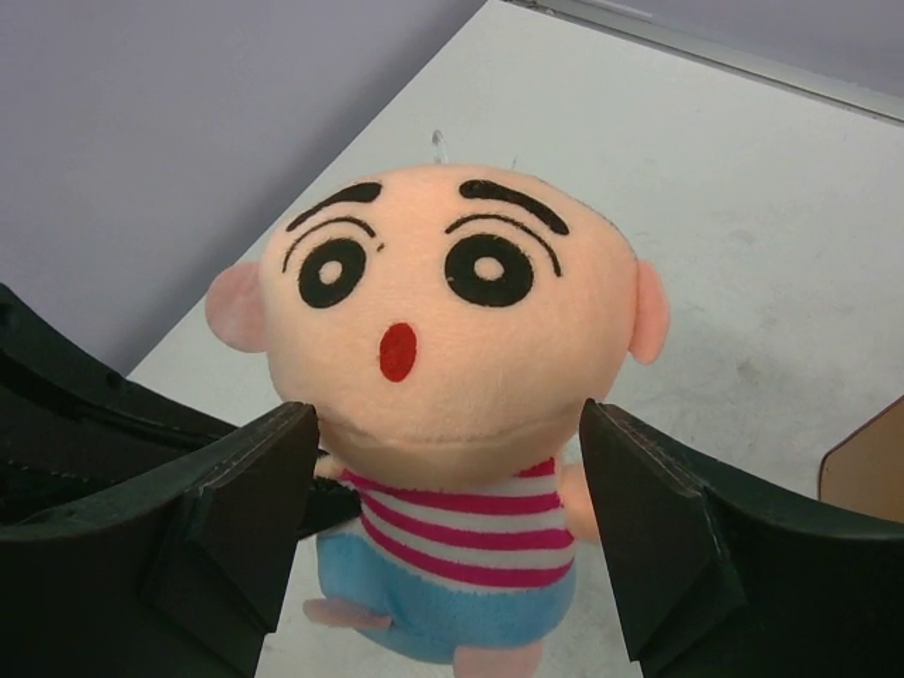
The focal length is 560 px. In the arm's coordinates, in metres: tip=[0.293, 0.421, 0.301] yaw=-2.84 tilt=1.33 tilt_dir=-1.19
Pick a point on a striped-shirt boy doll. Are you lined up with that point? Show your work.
Striped-shirt boy doll: pixel (447, 307)
Where the gripper would land if it went straight down: (438, 407)
Offset right in the picture ≈ 0.008 m
Offset up in the picture ≈ 0.019 m
Picture right, in the arm's axes = (cos(yaw), sin(yaw)) = (cos(-2.84), sin(-2.84)) = (-0.955, -0.297)
Picture up, in the arm's axes = (-sin(yaw), cos(yaw)) = (0.297, -0.955)
Move = offset right · picture right + offset up · picture up = 0.008 · (-0.955, -0.297) + 0.019 · (0.297, -0.955) = (-0.002, -0.021) m
Target = tip + move = (0.293, 0.421) + (-0.002, -0.021) = (0.291, 0.400) m
Distance to move = √((-0.002)² + (-0.021)²) = 0.021 m
Lined up (within 0.02 m)? 0.021 ≥ 0.02, so no
